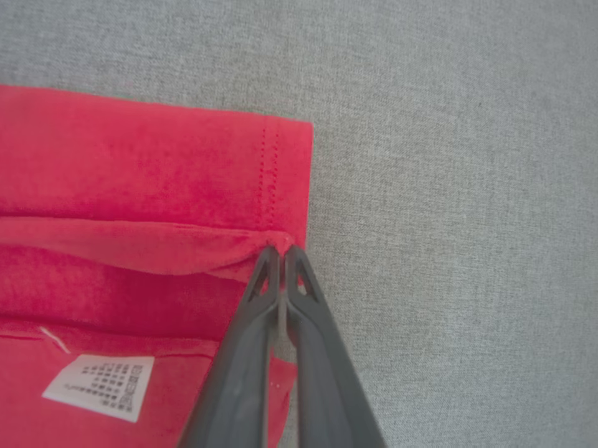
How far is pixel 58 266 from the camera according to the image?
109mm

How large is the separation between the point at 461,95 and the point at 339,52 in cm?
6.9

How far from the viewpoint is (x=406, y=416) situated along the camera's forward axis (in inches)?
5.74

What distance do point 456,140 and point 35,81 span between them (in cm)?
18.8

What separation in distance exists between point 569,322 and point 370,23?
7.79 inches

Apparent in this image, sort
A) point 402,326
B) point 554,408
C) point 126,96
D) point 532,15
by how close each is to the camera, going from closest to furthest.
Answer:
point 126,96
point 402,326
point 554,408
point 532,15

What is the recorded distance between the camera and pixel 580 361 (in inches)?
6.81

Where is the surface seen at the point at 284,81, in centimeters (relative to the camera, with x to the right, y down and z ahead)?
(-0.7, -6.3, 14.0)

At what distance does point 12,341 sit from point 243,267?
0.285 ft

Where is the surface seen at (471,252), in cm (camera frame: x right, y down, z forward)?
(8.9, 1.5, 15.6)

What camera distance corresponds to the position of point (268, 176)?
0.395ft

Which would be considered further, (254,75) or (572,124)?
(572,124)

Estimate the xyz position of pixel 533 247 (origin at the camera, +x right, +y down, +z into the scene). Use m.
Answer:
(0.129, 0.013, 0.167)

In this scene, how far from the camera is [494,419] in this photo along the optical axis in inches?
6.20

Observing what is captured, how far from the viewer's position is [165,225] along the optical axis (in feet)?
0.365

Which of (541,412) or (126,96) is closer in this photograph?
(126,96)

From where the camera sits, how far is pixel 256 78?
0.137 metres

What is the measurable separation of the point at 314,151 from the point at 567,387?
0.204m

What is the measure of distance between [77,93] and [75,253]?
60mm

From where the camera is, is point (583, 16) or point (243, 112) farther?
point (583, 16)

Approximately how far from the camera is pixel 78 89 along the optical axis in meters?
0.119

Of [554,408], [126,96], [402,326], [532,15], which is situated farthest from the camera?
[532,15]

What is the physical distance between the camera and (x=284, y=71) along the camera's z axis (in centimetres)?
14.0
